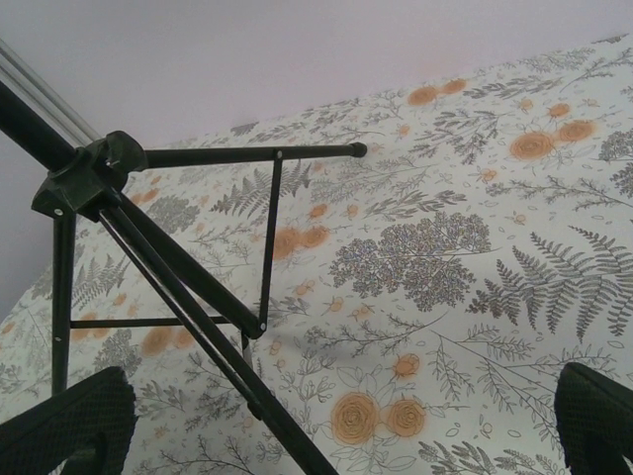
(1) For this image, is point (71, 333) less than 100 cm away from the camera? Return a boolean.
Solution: True
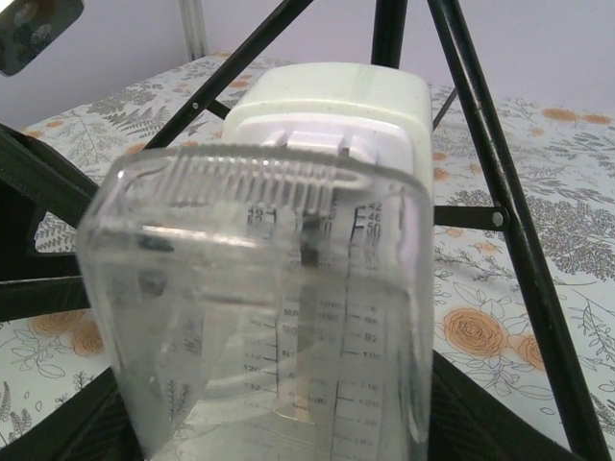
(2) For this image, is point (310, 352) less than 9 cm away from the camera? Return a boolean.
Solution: True
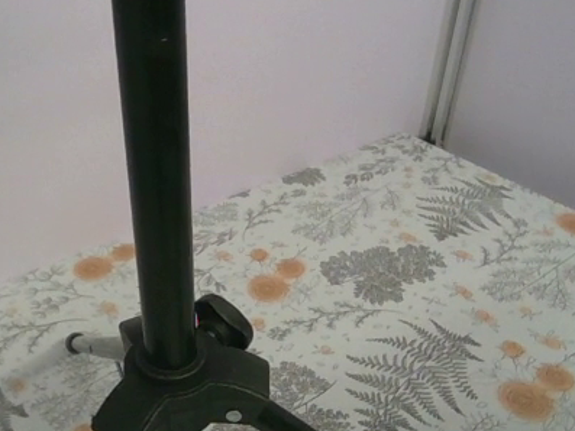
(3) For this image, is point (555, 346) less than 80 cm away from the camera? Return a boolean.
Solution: True
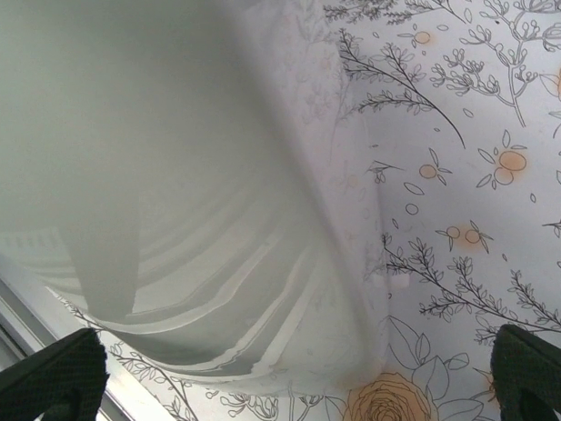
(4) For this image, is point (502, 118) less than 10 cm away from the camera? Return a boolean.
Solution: False
